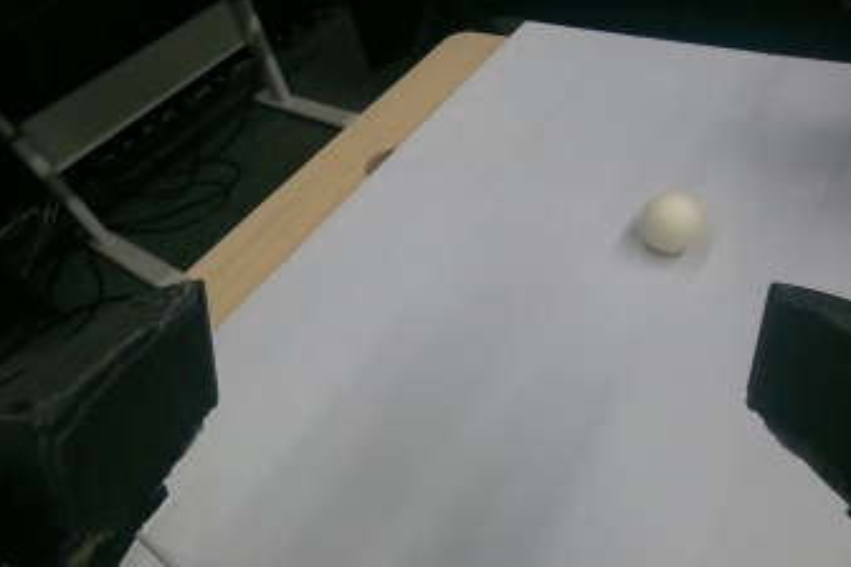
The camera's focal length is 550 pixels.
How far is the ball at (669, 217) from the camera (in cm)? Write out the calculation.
Actual span: about 4.0 cm
Edges: (669, 193), (669, 254)
Span in the image = 254 - 193 = 61 px
Distance from the camera = focal length * actual span / span in the image = 550 * 4.0 / 61 = 36.1 cm
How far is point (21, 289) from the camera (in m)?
1.220
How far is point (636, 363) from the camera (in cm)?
33.0
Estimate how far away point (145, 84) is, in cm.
159.9
